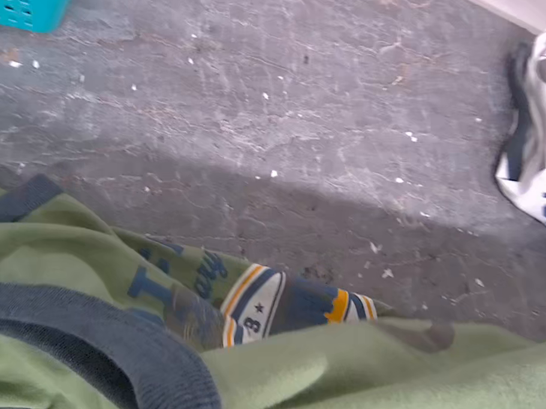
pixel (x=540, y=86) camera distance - 50.3cm.
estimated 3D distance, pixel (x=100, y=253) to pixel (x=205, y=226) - 9.9cm.
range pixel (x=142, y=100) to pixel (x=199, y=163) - 6.4cm.
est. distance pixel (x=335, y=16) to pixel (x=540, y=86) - 23.8cm.
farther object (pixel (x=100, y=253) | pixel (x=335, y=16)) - Pixel (x=335, y=16).
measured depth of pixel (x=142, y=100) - 30.6cm.
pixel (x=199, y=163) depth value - 31.5cm.
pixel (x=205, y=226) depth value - 30.2cm.
